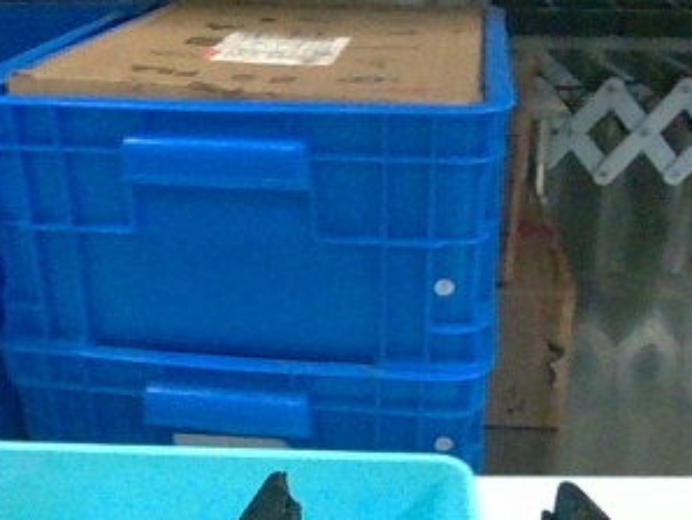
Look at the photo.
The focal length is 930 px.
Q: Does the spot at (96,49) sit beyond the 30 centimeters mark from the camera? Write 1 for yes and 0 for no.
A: 1
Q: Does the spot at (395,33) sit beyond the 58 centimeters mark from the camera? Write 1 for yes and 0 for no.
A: 1
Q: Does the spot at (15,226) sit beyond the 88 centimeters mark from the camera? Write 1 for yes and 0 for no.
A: 0
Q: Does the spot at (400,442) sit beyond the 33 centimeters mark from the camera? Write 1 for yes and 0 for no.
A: 1
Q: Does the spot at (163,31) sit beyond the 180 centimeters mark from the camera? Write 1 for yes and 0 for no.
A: 0
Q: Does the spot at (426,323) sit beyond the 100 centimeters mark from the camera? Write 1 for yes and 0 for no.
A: 0
